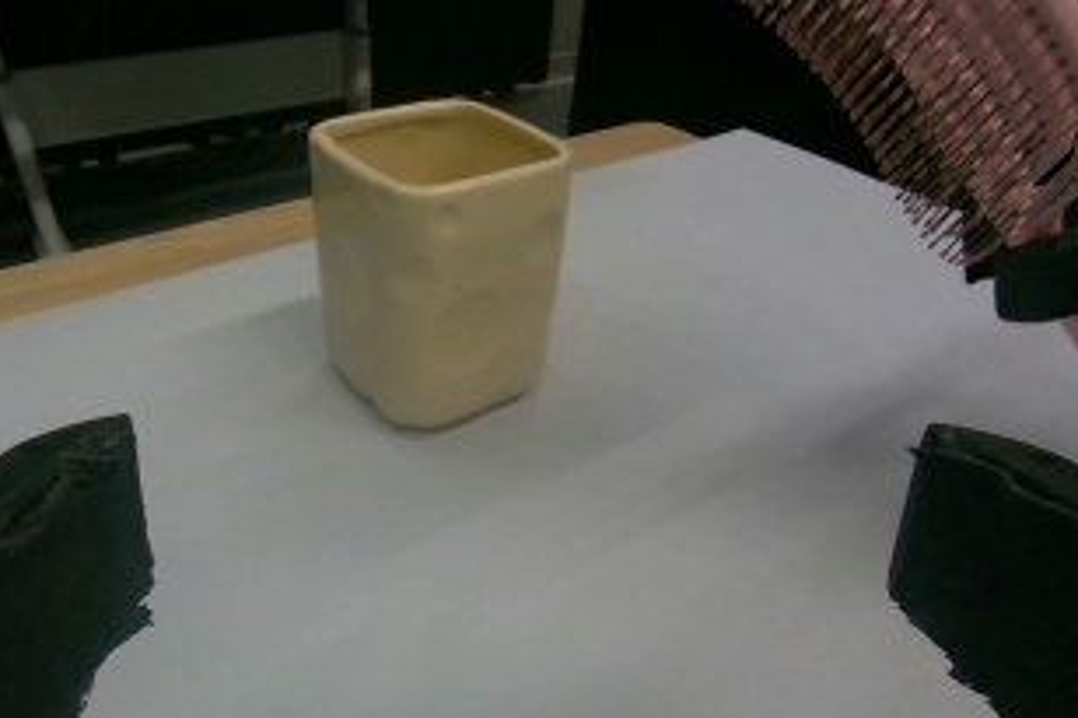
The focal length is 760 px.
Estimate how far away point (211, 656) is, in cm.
24.2
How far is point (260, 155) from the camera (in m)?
2.13
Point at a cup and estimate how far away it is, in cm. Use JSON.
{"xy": [442, 264], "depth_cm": 27.0}
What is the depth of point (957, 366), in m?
0.38
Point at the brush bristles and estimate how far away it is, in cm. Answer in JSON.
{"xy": [950, 120], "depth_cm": 18.7}
